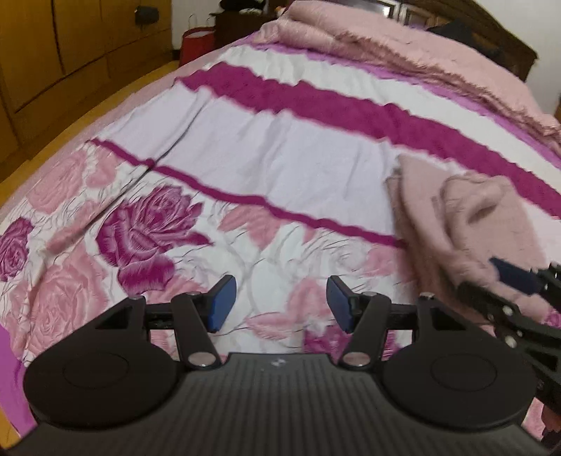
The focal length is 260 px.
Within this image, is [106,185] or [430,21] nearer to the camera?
[106,185]

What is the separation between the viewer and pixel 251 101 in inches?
17.84

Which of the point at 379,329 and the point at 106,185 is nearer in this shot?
the point at 379,329

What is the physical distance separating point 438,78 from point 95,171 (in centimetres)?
108.3

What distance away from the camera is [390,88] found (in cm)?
62.6

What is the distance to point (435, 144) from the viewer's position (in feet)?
1.434

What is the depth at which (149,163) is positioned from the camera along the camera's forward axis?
0.996 ft

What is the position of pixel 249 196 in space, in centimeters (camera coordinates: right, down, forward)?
(-3.5, -2.6, 28.9)

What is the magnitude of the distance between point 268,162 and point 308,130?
11.2 centimetres

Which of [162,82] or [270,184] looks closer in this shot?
[270,184]

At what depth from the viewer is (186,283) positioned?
210mm

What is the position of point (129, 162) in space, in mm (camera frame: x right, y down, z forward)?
(-201, -77, 303)

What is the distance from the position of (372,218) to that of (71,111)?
6.155 ft

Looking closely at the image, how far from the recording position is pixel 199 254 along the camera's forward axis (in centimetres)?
23.3

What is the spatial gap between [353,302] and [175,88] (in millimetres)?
499

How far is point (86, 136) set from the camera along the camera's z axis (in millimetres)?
406

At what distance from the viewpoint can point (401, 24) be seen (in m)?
1.017
